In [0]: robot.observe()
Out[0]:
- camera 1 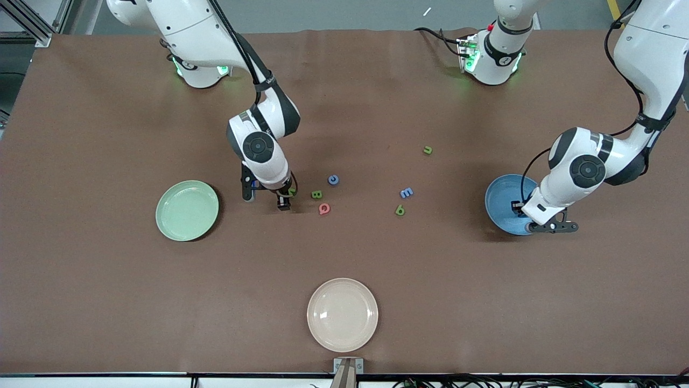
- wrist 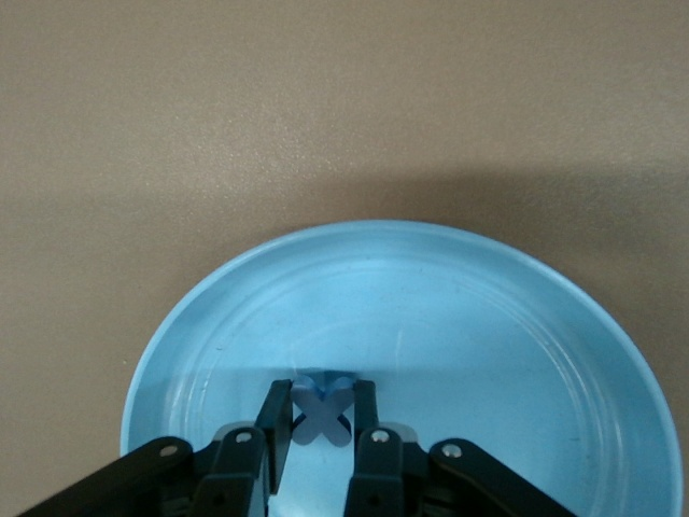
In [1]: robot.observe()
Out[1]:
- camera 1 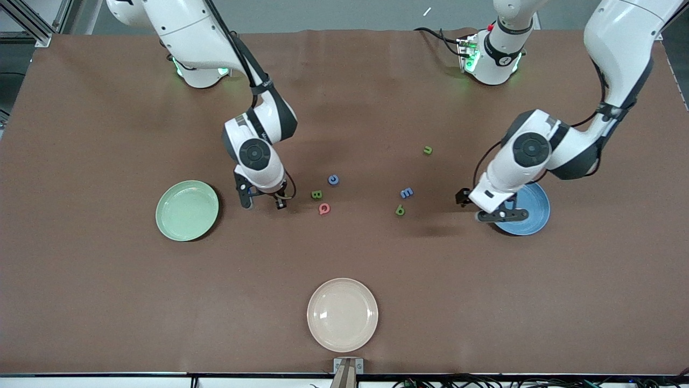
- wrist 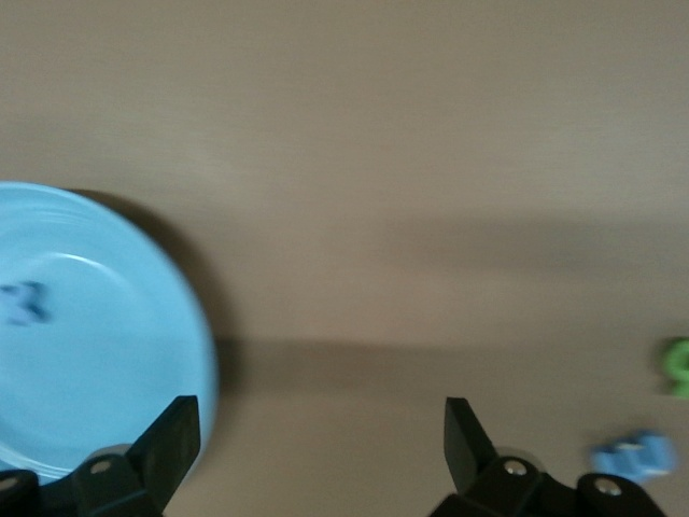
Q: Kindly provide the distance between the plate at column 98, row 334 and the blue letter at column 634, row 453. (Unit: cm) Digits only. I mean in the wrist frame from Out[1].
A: 31.6
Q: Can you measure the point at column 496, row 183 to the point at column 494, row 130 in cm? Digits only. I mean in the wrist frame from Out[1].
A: 2.8
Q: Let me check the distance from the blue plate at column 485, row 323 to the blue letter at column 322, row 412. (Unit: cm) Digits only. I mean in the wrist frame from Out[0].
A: 6.8
